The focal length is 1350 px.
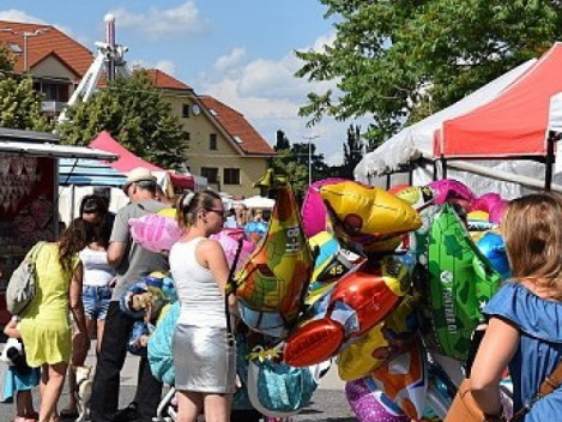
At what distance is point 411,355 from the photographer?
667 centimetres

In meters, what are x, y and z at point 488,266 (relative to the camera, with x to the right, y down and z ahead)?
(1.00, 0.27, 6.44)

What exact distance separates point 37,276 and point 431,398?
401cm

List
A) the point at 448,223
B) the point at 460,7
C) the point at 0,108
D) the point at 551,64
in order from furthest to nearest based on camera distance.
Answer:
the point at 0,108, the point at 460,7, the point at 551,64, the point at 448,223

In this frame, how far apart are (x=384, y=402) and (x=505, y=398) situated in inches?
81.5

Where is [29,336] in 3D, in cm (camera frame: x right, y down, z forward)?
(-177, 88, 962)

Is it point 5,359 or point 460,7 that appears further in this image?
point 460,7

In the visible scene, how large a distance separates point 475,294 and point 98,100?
5682 cm

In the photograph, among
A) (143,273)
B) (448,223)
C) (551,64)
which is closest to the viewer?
(448,223)

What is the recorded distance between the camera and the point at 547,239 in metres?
4.02

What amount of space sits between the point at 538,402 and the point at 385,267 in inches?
100

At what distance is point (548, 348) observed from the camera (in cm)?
390

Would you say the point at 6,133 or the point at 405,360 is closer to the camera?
the point at 405,360

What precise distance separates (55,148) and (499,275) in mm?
13230

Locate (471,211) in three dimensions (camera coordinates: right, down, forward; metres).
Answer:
(1.05, 0.00, 7.42)

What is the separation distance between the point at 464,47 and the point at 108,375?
51.6 feet

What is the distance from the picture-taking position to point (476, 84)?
25.1 m

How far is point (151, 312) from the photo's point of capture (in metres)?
9.01

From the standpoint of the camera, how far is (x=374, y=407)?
714cm

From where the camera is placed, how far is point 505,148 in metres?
12.2

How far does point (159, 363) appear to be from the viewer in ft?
27.1

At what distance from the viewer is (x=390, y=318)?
6.54 metres

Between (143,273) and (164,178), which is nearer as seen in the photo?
(143,273)
